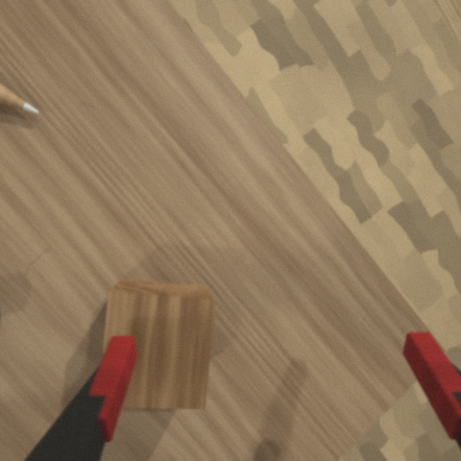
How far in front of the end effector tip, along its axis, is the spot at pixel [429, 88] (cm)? 10.7 cm
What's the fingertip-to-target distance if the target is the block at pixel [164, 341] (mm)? 37 mm
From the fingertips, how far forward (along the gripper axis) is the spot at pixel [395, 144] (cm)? 9.2 cm
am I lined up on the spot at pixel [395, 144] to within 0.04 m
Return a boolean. False
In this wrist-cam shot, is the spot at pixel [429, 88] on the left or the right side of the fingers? Right
